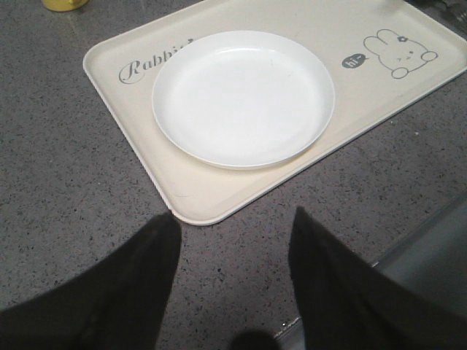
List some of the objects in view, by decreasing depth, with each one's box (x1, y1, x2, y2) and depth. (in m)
cream rabbit tray: [83, 0, 467, 225], 0.401 m
white plate: [153, 31, 335, 169], 0.376 m

